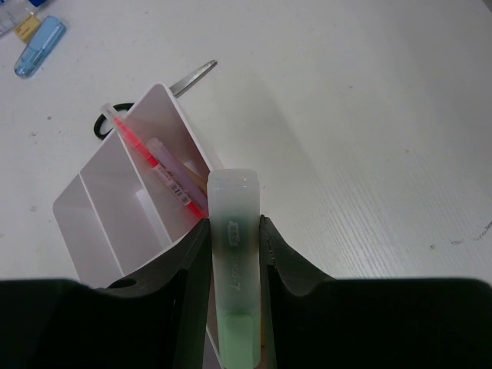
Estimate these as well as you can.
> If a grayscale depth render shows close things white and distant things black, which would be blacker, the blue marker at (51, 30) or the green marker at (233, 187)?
the blue marker
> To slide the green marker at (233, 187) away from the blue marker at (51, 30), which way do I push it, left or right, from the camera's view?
right
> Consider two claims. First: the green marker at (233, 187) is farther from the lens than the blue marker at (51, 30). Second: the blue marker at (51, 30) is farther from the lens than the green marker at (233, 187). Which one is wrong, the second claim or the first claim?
the first claim
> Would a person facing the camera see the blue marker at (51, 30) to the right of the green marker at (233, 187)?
yes
